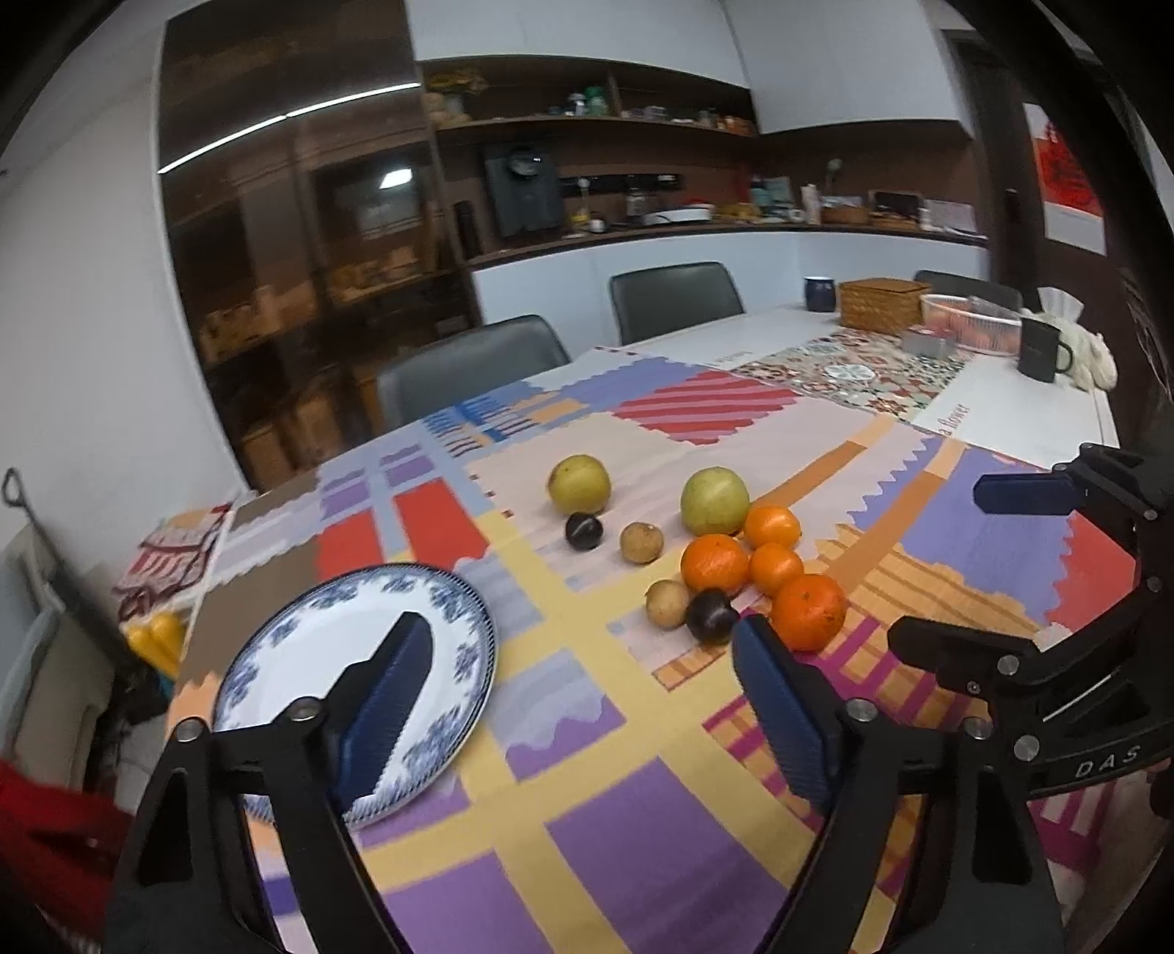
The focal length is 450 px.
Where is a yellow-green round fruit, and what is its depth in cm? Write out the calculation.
Location: (715, 498)
Opposite edges: (680, 501), (750, 500)
Size in pixels = √((750 − 680)² + (501 − 500)²) = 70 px
Actual size ≈ 4.8 cm
Distance = focal length × actual size / size in pixels = 450 × 4.8 / 70 = 30.9 cm
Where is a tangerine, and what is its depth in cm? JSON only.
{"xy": [715, 558], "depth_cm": 24.3}
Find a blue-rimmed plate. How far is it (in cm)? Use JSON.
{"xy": [336, 624], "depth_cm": 29.2}
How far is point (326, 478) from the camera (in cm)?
57.2
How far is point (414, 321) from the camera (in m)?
1.24
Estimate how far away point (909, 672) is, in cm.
17.5
